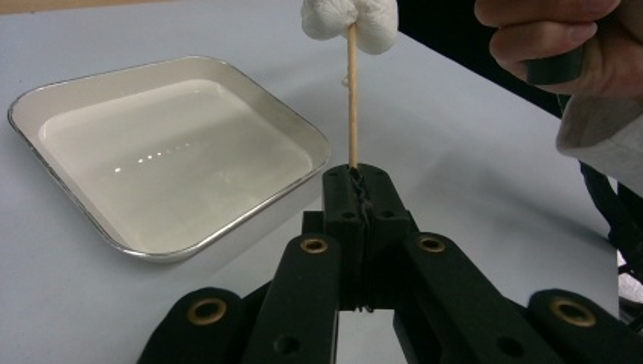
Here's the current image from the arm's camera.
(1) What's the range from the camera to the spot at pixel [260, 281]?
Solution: 0.174 m.
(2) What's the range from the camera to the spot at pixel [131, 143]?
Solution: 0.212 m.
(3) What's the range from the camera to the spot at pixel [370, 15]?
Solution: 0.133 m.
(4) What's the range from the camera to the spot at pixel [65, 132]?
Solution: 0.203 m.
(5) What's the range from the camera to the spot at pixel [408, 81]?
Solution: 0.383 m.
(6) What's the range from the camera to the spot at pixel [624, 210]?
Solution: 0.258 m.
